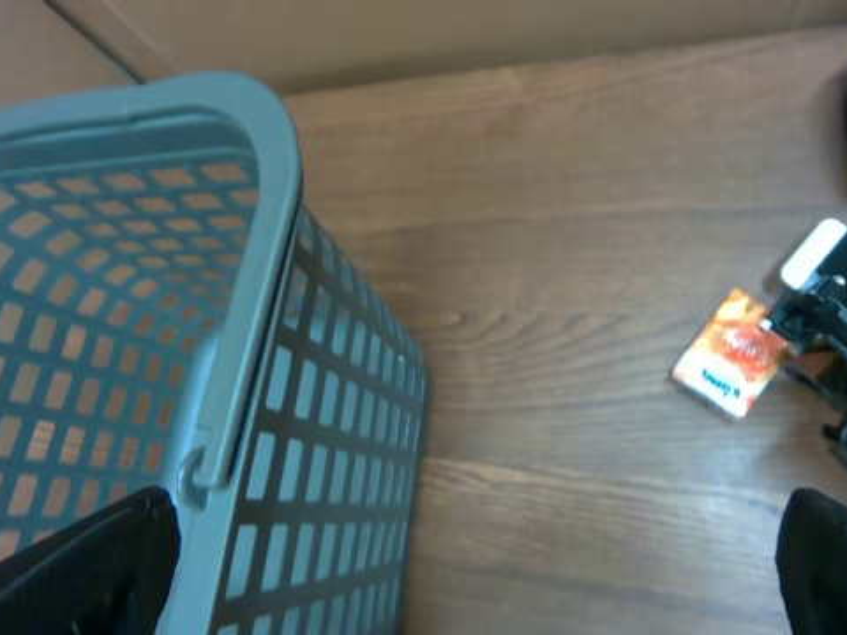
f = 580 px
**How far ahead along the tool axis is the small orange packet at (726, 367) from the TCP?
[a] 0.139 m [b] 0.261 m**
[b]

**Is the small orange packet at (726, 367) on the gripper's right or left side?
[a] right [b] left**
[a]

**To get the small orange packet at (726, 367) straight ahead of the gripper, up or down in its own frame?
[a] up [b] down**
[b]

